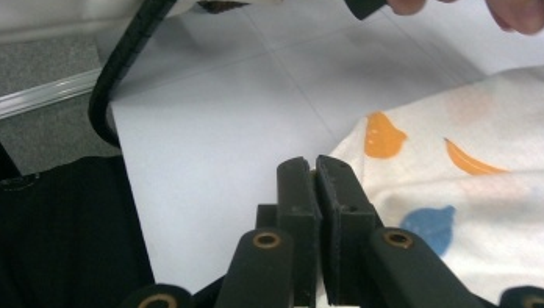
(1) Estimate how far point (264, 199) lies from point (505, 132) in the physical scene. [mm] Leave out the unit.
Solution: 143
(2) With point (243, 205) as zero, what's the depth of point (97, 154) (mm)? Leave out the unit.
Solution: 769
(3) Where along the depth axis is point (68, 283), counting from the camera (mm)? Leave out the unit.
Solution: 220
